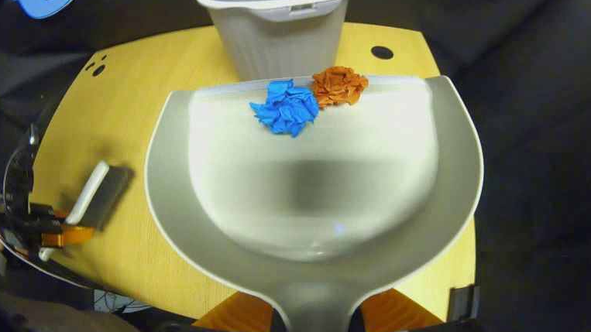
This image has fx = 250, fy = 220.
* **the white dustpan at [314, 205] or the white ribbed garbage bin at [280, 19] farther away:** white ribbed garbage bin
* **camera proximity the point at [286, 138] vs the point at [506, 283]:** point at [286, 138]
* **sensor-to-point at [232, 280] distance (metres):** 0.11
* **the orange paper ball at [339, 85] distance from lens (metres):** 0.17
